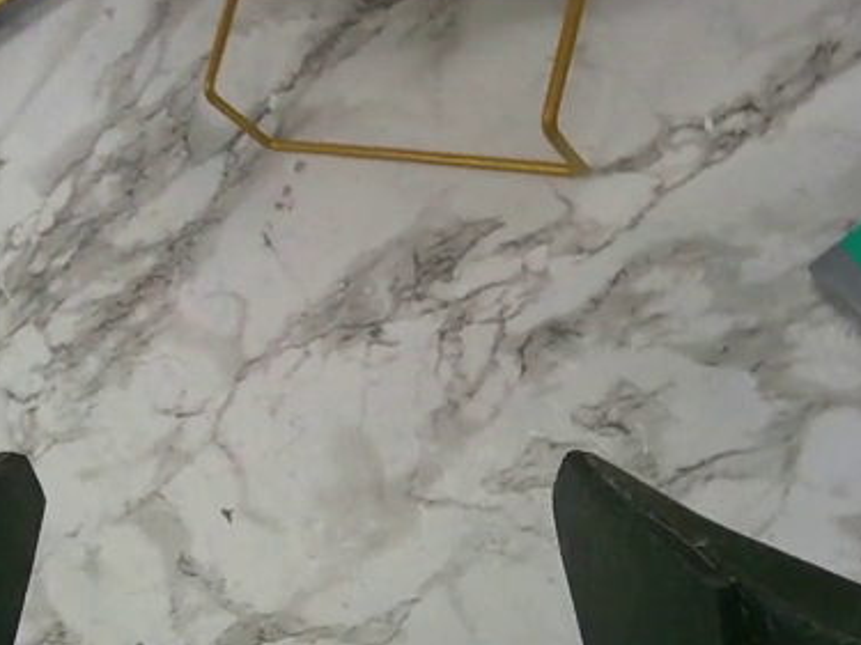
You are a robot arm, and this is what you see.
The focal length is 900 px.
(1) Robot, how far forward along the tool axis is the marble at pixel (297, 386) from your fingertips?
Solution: 15.9 cm
